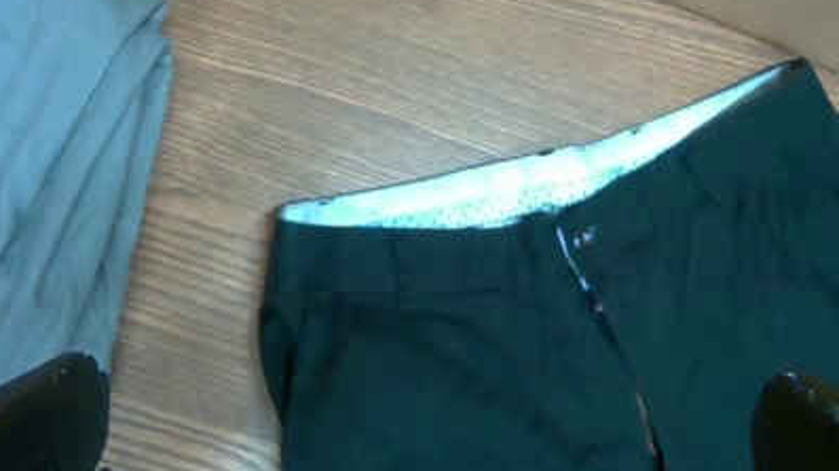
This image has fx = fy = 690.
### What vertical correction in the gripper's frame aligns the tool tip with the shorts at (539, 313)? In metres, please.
0.220 m down

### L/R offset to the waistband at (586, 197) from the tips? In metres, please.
0.104 m to the right

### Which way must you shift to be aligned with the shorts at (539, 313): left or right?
right

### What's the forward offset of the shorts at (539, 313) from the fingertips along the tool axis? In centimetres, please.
28.4 cm

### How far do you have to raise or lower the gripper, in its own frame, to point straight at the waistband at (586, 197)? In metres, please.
0.166 m down

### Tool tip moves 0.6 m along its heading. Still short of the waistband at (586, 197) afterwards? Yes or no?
no

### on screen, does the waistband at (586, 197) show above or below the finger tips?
above

